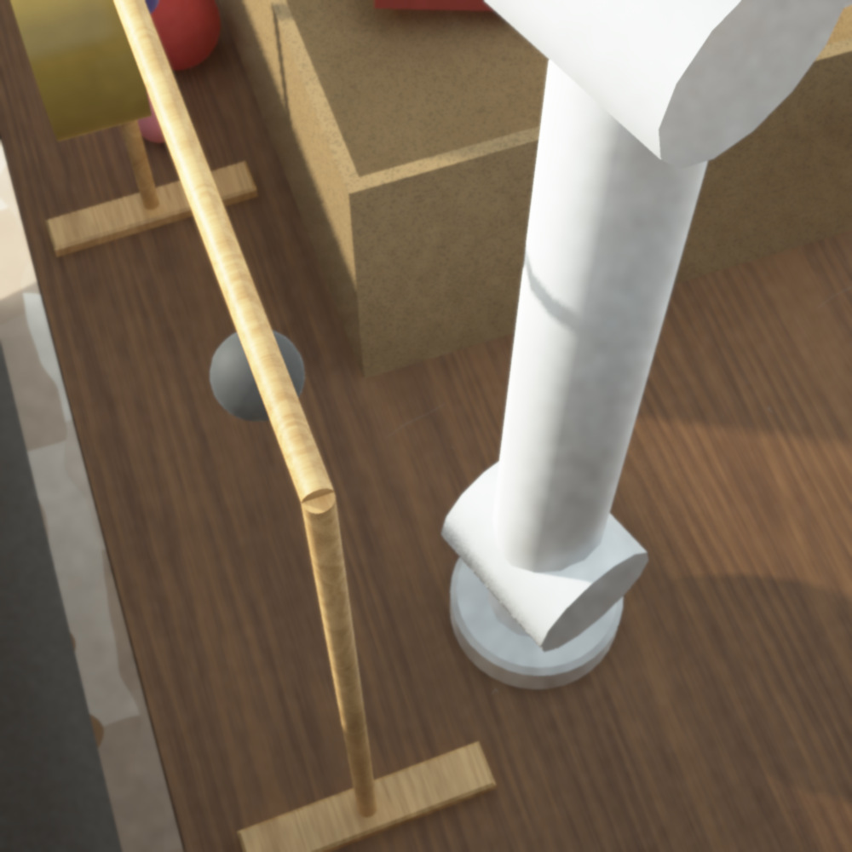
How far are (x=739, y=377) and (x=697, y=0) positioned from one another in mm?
652

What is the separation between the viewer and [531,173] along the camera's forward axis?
3.056 ft

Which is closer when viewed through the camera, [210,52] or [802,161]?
[802,161]

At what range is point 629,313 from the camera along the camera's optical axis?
62.2 cm

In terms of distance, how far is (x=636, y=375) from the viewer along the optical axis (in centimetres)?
67.8

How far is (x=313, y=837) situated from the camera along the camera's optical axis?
0.912m

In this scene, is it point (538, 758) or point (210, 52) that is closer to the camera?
point (538, 758)

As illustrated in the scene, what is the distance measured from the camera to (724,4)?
44.7 centimetres

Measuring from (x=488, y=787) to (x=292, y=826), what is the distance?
0.405 ft

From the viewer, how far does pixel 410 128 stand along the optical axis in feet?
3.888

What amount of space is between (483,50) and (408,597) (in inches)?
19.02

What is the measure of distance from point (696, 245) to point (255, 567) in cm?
39.2

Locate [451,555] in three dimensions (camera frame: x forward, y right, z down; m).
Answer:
(1.013, 0.018, 0.089)

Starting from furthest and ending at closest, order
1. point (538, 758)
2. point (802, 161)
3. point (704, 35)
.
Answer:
1. point (802, 161)
2. point (538, 758)
3. point (704, 35)

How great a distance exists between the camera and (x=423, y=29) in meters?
1.234

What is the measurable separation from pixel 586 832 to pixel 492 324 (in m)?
0.363

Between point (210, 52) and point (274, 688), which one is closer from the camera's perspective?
point (274, 688)

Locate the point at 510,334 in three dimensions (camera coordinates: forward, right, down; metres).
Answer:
(1.097, 0.063, -0.068)

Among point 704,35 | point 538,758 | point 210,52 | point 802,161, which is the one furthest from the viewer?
point 210,52

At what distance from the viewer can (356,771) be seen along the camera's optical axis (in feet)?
2.708

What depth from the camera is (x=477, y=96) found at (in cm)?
120.0

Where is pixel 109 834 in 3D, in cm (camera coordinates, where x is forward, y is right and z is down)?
(158.7, -33.8, 43.6)

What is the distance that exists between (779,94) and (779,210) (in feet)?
1.895
